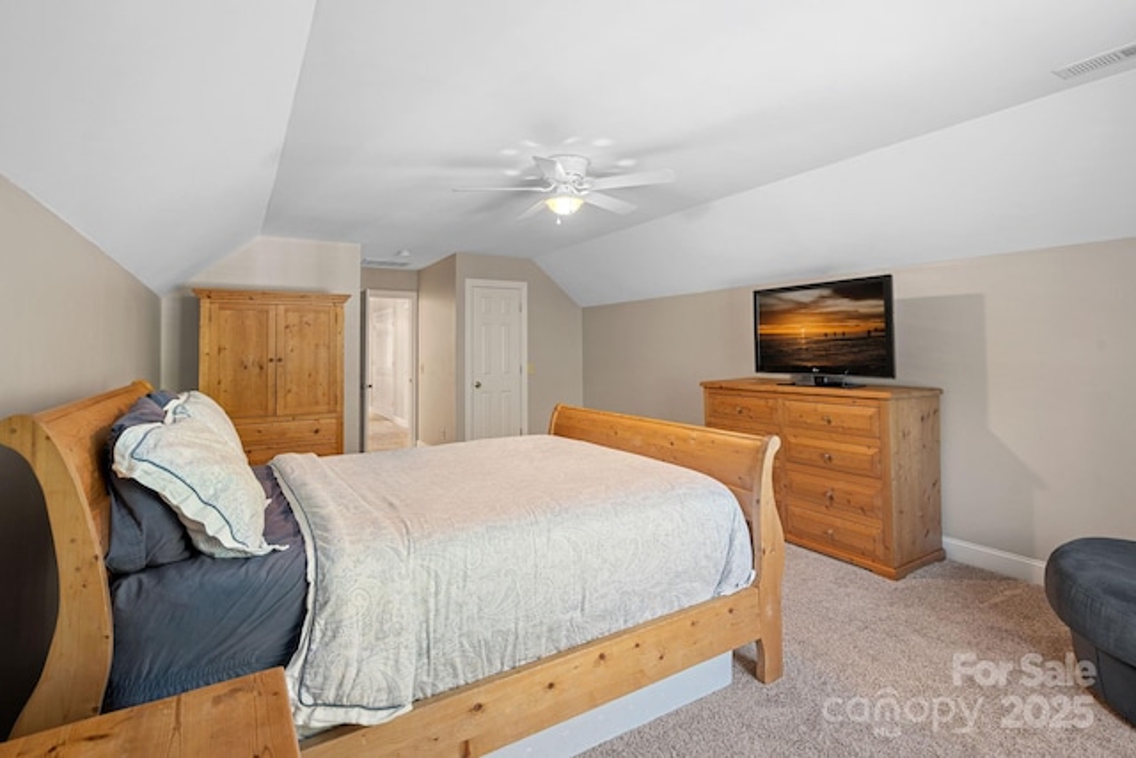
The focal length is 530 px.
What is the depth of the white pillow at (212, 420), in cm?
206.8
